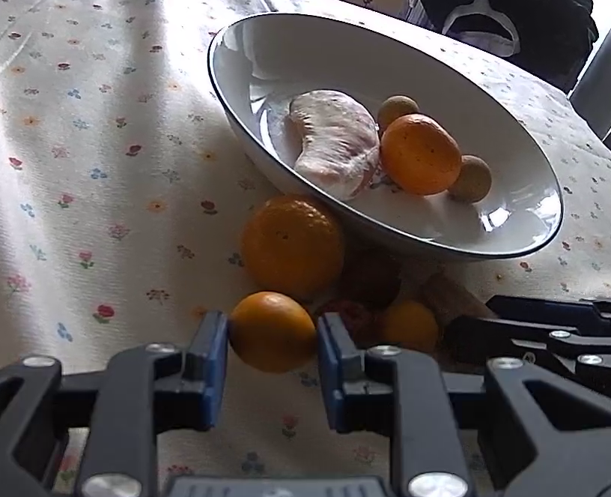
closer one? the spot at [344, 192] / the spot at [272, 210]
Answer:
spot at [272, 210]
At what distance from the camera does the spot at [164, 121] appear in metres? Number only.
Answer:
0.260
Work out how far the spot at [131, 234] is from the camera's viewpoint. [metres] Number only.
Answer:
0.213
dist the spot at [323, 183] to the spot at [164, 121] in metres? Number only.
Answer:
0.084
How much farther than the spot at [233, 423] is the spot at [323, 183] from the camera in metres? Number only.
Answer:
0.075
